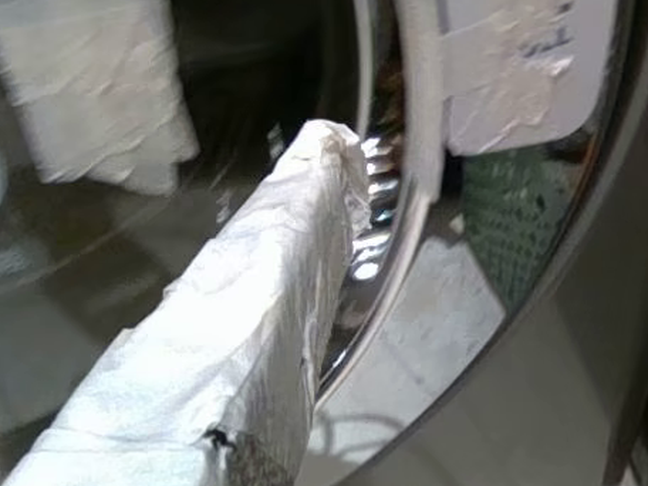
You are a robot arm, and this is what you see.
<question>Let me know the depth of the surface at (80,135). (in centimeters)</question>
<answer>23.8</answer>
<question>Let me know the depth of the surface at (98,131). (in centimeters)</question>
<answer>23.8</answer>
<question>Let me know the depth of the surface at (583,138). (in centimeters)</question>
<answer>28.1</answer>
